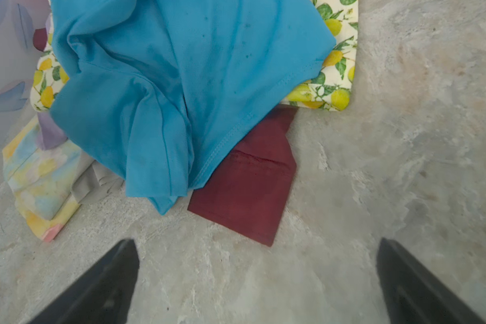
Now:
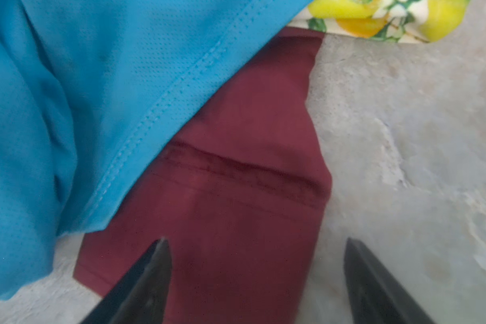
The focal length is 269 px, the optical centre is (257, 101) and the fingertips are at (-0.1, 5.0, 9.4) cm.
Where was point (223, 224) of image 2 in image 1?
[252, 183]
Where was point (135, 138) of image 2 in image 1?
[218, 148]
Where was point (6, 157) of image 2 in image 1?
[178, 149]
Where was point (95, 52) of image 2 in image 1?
[204, 114]
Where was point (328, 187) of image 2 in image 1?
[294, 169]
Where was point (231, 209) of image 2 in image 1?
[256, 177]
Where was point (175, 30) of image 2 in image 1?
[236, 106]
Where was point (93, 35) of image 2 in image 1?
[204, 107]
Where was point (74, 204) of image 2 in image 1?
[191, 176]
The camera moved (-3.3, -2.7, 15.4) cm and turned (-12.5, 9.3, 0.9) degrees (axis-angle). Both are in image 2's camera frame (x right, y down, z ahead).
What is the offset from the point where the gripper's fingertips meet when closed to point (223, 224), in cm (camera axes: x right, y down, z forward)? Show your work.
Match in image 1: (252, 183)
Lens distortion: small
Without the rotation = (252, 183) rotated by (12.5, -9.3, -0.9) degrees = (210, 123)
Parallax in y = 123 − 224 = -101 px
Pixels from centre = 123 − 101 = 22 px
Depth = (focal length × move down − pixels from centre × move ahead) ÷ parallax = (269 × (-2.7) − 22 × 15.4) ÷ (-101) = (-726.3 − 338.8) ÷ (-101) = -1065.1 ÷ (-101) = 10.5 cm
Right of the camera ≈ -1.3 cm
Down from the camera ≈ 4.5 cm
From the fingertips = (right, down, depth) − fingertips = (-1.3, 4.5, 10.5) − (-0.1, 5.0, 9.4) = (-1.2, -0.5, 1.1) cm
Between the fingers? maybe
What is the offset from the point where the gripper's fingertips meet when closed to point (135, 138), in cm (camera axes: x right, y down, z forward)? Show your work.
Match in image 1: (218, 148)
Lens distortion: small, but non-square pixels can throw off triangulation
Depth by eye ≈ 10.7 cm
Right of the camera = (x − centre x) × depth ÷ focal length = (135 − 257) × 10.7 ÷ 269 = -4.9 cm
Down from the camera = (y − centre y) × depth ÷ focal length = (138 − 101) × 10.7 ÷ 269 = 1.5 cm
From the fingertips = (right, down, depth) − fingertips = (-4.9, 1.5, 10.7) − (-0.1, 5.0, 9.4) = (-4.8, -3.5, 1.3) cm
Between the fingers? no
